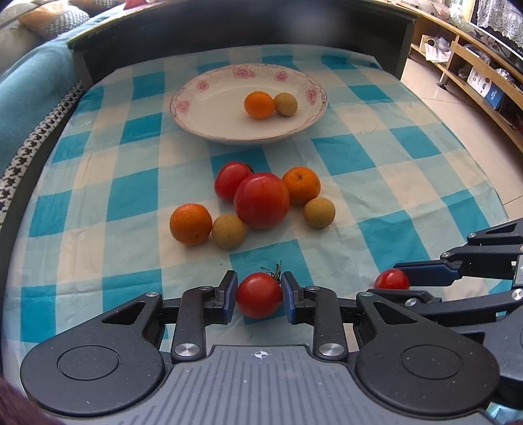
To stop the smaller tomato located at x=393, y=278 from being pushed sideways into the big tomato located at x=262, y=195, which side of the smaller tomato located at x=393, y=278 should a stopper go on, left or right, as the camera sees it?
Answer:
left
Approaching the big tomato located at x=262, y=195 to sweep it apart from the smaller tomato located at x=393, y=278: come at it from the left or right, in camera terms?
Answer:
right
